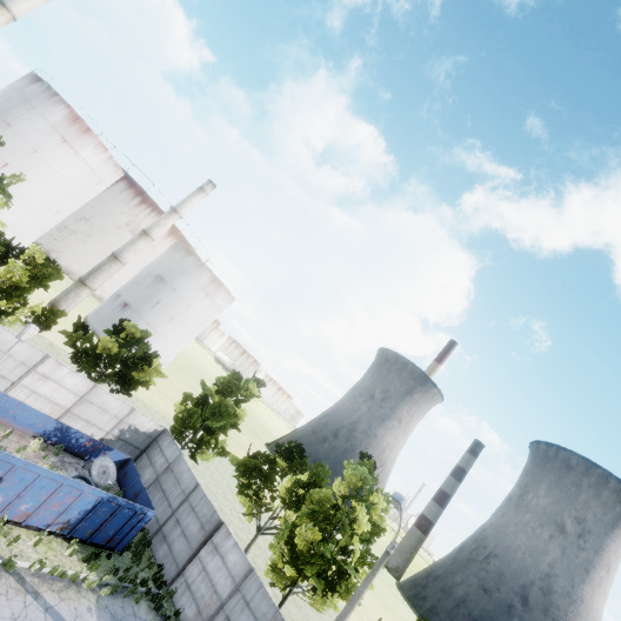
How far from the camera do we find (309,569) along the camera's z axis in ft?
55.0

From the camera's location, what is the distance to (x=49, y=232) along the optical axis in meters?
76.9

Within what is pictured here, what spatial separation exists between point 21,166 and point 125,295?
20141mm

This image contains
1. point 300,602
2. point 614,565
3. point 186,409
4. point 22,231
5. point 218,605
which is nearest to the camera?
point 218,605

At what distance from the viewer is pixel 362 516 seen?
1810cm

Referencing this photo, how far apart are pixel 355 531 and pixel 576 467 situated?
79583 mm

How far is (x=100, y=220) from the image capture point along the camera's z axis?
7966 cm

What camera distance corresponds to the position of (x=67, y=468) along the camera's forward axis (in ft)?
59.4

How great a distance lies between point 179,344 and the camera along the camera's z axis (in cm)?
5800

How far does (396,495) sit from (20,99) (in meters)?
50.3

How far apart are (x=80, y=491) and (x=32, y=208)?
37906mm

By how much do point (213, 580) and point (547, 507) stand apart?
3191 inches

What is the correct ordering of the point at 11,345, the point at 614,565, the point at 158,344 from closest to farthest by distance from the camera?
1. the point at 11,345
2. the point at 158,344
3. the point at 614,565

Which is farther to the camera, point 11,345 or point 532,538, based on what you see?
point 532,538

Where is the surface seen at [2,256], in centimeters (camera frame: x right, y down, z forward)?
(-1571, -277, 2013)

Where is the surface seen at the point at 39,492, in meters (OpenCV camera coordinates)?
(-10.16, 6.82, 14.94)

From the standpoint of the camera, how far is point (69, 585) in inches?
577

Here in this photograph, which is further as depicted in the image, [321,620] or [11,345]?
[321,620]

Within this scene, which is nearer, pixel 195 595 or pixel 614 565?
pixel 195 595

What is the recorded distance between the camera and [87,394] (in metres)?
21.9

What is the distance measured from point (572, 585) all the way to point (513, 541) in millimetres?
10477

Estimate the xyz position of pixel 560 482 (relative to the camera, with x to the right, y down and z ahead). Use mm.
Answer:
(51401, 35307, 75481)

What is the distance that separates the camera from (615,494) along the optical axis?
71040 mm
